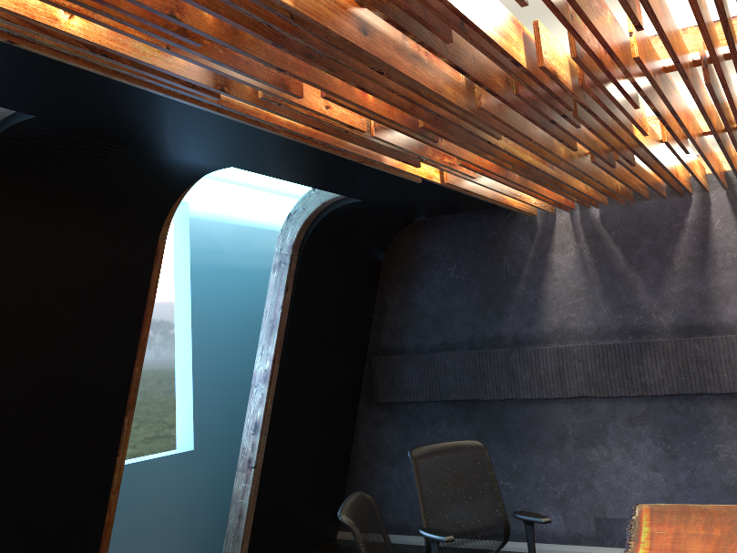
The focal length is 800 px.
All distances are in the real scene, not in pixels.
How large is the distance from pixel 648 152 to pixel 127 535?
4.86m

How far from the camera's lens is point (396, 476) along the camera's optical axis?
813 centimetres

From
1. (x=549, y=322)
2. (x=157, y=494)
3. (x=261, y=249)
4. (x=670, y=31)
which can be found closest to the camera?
(x=670, y=31)

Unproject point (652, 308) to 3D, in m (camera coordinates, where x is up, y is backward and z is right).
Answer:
(-0.26, -7.05, 2.44)

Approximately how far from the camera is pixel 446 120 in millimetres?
3960

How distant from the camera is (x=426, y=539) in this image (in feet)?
16.1

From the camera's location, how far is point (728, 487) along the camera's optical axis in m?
6.76

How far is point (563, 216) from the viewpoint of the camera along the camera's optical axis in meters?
7.43

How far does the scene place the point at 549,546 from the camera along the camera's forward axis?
24.3 feet

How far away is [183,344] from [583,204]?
150 inches

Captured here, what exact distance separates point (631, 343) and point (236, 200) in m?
4.02

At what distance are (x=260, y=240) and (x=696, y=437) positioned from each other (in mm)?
4483

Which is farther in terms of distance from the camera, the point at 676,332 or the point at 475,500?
the point at 676,332

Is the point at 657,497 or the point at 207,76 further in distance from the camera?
the point at 657,497

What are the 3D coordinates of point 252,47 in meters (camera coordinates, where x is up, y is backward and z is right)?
(0.83, -2.83, -0.42)

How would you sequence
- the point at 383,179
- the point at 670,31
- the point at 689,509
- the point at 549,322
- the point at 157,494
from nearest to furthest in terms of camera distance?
the point at 670,31 → the point at 689,509 → the point at 383,179 → the point at 157,494 → the point at 549,322

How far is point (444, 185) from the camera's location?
566 centimetres

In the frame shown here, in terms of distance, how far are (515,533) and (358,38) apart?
583 centimetres

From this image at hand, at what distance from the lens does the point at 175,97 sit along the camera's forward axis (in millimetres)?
3268

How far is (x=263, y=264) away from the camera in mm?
8529

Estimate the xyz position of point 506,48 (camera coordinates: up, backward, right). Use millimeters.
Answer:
(872, -3000, 535)

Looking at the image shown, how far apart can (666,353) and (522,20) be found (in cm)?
372

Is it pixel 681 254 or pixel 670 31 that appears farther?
pixel 681 254
